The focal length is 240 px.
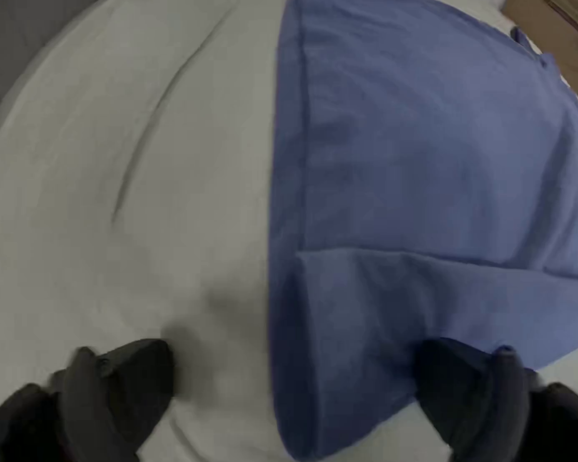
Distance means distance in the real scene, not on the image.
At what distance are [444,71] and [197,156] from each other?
18.3 cm

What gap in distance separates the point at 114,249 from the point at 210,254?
5.3 centimetres

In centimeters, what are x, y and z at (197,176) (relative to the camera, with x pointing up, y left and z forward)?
(2.6, 4.4, 10.6)

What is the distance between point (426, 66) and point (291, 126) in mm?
121

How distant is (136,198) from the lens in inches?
4.07

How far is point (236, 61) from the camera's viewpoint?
0.126m

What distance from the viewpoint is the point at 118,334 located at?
0.295 feet

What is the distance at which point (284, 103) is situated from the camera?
11.4 cm

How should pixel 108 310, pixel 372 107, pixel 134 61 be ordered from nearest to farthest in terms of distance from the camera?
pixel 108 310, pixel 372 107, pixel 134 61

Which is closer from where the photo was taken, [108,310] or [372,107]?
[108,310]

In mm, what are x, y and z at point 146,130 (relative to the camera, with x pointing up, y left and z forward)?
(58, 82, 112)

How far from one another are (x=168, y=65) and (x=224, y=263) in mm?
149

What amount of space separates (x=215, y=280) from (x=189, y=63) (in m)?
0.146

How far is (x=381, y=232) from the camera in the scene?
0.100 metres

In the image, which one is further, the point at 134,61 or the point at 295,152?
the point at 134,61

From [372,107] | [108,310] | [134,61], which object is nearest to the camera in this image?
[108,310]

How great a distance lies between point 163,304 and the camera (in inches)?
3.68

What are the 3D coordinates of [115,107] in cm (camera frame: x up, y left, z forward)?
(8.6, 12.0, 12.0)

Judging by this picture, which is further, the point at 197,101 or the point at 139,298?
the point at 197,101

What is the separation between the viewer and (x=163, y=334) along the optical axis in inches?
3.58

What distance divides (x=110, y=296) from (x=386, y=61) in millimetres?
214

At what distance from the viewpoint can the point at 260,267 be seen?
97 millimetres

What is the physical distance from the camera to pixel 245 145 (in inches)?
4.24
